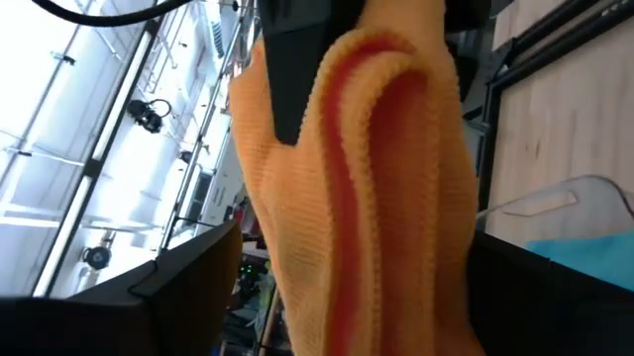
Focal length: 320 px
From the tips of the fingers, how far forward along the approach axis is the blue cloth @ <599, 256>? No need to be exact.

Roughly 0.17m.

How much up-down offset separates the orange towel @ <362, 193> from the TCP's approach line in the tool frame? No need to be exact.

Up: 0.03m.

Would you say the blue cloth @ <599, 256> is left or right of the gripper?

Right.

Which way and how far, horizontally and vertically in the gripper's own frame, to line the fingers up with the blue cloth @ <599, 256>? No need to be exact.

Right: 0.26m and down: 0.12m.

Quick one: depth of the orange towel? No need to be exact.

Roughly 0.07m.

